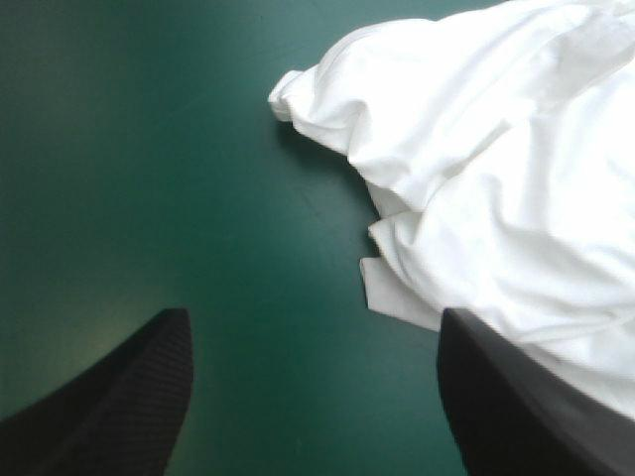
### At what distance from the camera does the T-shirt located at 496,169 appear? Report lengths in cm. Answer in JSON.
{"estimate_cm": 27.8}

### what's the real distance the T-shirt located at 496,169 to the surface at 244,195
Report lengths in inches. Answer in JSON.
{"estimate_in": 6.2}

